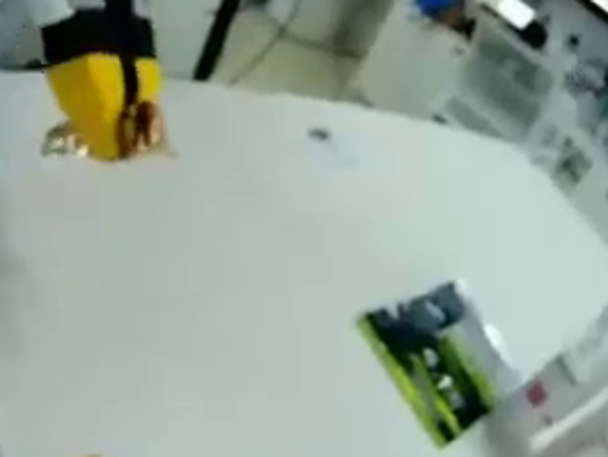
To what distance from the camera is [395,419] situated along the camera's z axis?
0.996ft

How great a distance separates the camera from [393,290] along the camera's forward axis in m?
0.41

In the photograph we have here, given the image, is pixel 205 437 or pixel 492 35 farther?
pixel 492 35

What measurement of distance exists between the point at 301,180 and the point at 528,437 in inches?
12.08

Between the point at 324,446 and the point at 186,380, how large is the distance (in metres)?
0.09

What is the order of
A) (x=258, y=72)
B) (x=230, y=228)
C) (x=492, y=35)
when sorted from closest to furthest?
(x=230, y=228) < (x=492, y=35) < (x=258, y=72)

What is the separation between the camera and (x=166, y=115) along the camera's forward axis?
17.53 inches

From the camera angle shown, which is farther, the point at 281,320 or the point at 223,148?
the point at 223,148

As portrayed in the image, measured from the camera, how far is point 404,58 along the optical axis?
2722 millimetres

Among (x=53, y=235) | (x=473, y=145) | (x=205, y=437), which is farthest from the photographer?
(x=473, y=145)

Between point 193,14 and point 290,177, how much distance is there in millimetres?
1705

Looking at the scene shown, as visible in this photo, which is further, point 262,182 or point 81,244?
point 262,182

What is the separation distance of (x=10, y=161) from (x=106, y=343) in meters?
0.17

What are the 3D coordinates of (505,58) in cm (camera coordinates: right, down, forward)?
(87.2, -67.7, 181.2)

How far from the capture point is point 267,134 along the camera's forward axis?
1.665 feet

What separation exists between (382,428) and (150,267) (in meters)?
0.18

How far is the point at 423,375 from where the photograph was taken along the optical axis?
0.34m

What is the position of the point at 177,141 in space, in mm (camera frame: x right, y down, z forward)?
(-110, -79, 419)

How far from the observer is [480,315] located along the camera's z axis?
44.5 centimetres

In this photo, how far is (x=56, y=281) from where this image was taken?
251 mm

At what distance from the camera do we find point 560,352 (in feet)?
1.01

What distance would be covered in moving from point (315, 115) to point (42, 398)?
489 millimetres

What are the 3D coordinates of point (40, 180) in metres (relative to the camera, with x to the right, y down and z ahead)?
(-0.182, -0.035, 0.303)
